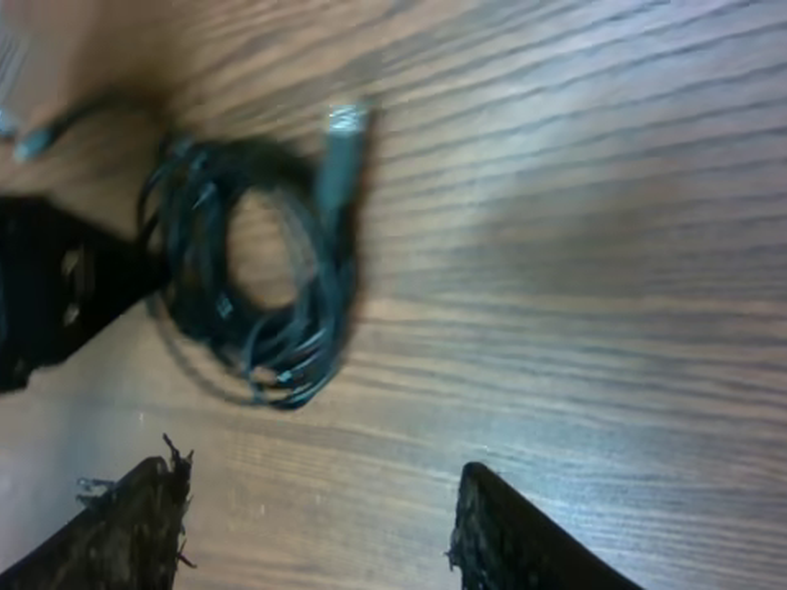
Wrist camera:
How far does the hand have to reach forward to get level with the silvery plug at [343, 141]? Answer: 6.4 in
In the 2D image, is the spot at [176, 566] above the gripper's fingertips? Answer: no
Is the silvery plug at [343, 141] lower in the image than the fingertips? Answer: no
